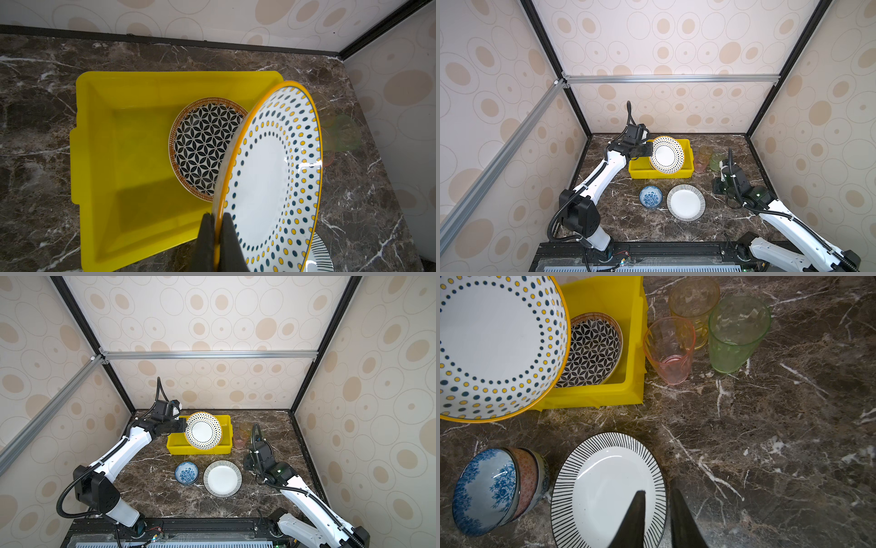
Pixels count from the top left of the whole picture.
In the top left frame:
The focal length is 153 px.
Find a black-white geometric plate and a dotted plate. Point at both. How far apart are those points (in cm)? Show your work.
Black-white geometric plate: pixel (202, 151), depth ≈ 31.5 cm
Dotted plate: pixel (271, 176), depth ≈ 16.7 cm
Gap across the image ≈ 8.9 cm
Depth gap = 31.5 - 16.7 = 14.8 cm
Total distance = √(gap across the image² + depth gap²) = √(8.9² + 14.8²) = 17.3 cm
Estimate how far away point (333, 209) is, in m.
0.408
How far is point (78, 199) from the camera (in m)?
0.182
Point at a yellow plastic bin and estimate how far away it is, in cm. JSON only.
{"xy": [141, 164], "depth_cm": 29.2}
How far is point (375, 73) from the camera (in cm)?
56.3
